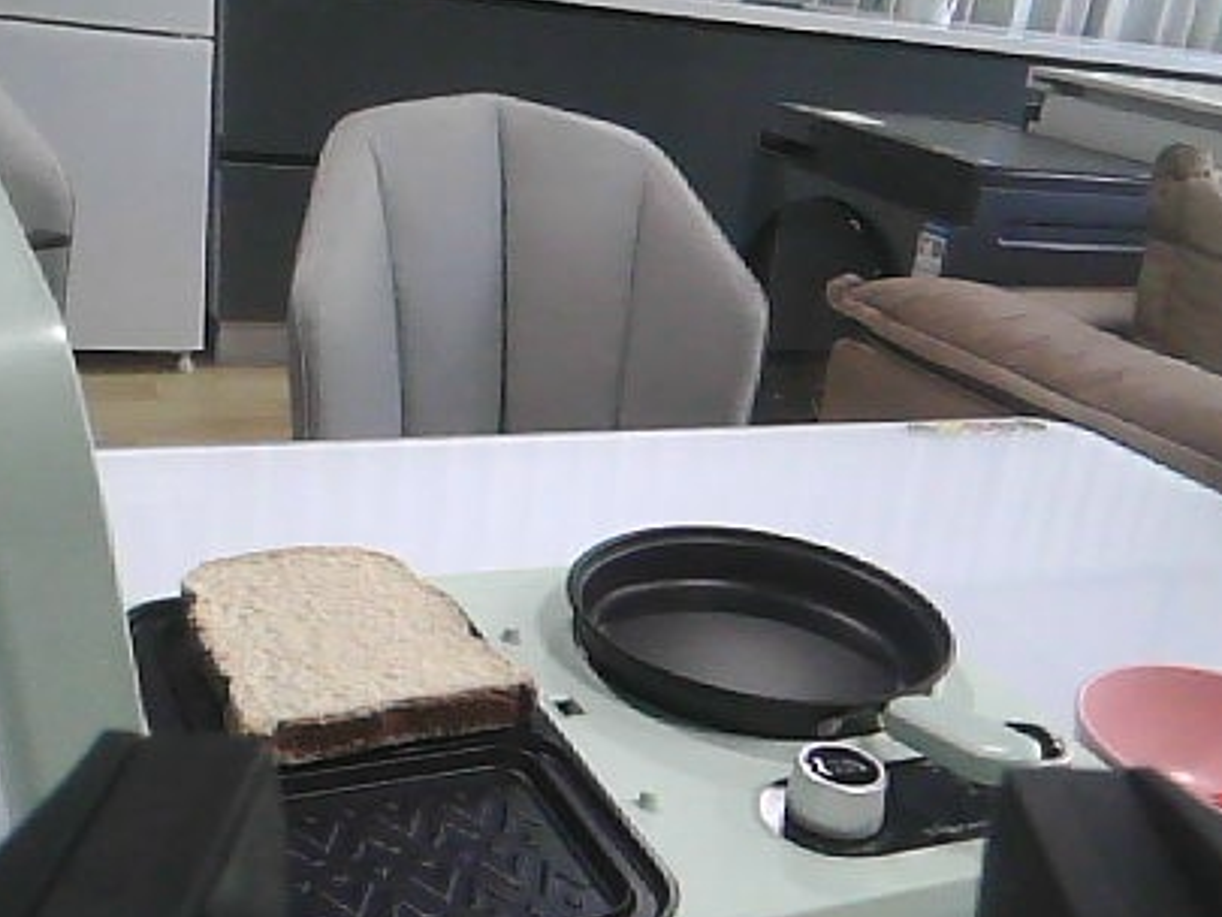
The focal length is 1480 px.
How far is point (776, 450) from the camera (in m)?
1.075
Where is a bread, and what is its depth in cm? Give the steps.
Pixel: (342, 656)
Opposite edges: (212, 668), (468, 625)
Size in the image = sqrt((468 - 212)^2 + (668 - 625)^2) = 260 px
Physical size: about 9.8 cm
Distance from the camera = focal length * physical size / size in the image = 1480 * 9.8 / 260 = 55.8 cm
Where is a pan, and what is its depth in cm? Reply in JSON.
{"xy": [737, 628], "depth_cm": 66.0}
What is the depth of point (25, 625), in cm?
31.6
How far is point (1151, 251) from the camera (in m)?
2.121
